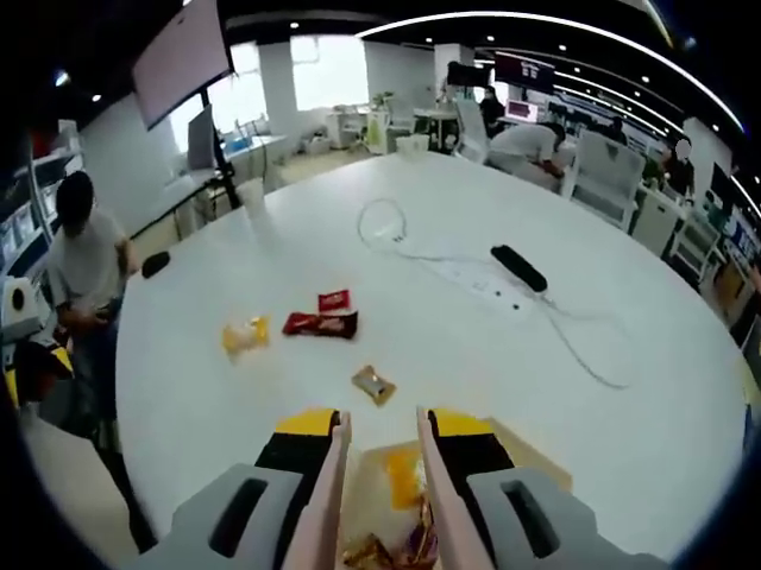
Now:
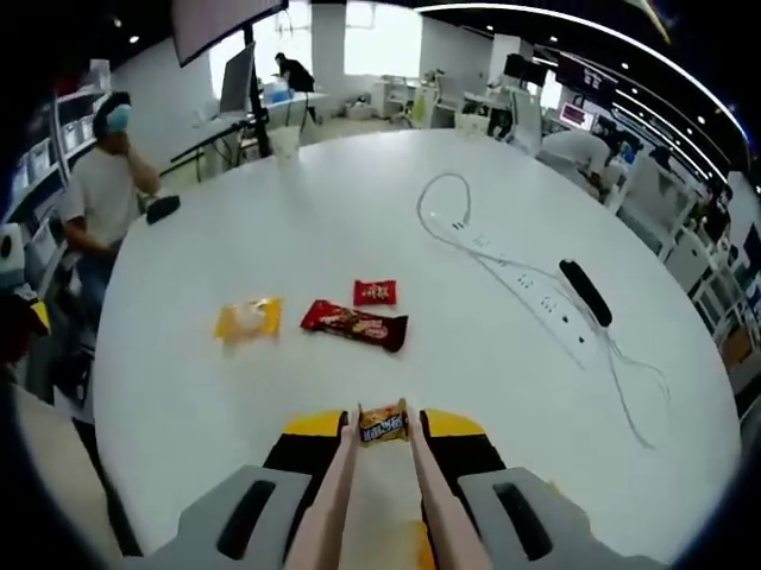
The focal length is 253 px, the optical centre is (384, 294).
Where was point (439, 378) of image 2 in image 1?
[388, 352]
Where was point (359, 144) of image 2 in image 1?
[314, 183]
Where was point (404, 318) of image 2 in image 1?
[355, 313]
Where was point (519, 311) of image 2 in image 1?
[452, 294]
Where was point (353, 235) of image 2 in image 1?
[315, 262]
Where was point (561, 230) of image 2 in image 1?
[497, 222]
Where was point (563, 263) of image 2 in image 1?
[494, 248]
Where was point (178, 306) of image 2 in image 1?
[186, 337]
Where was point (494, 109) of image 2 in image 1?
[443, 121]
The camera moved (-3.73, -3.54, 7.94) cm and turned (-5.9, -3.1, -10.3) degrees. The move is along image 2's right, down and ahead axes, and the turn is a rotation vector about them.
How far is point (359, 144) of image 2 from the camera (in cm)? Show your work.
Same point in image 1: (314, 183)
Lens distortion: too large to triangulate
Depth by eye ~ 57.4 cm
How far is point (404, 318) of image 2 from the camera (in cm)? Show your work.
Same point in image 1: (355, 313)
Lens distortion: small
With the camera's turn undone = (355, 313) rotated by (5.9, 3.1, 10.3) degrees = (368, 283)
Disparity in x = 368 - 404 = -36 px
Pixels from centre = 368 - 384 = -16 px
Depth = (focal length * move right - pixels from centre * move ahead) / disparity = (253 * (-3.73) - (-16) * 7.94) / (-36) = (-943.69 - (-127.04)) / (-36) = -816.65 / (-36) = 22.7 cm
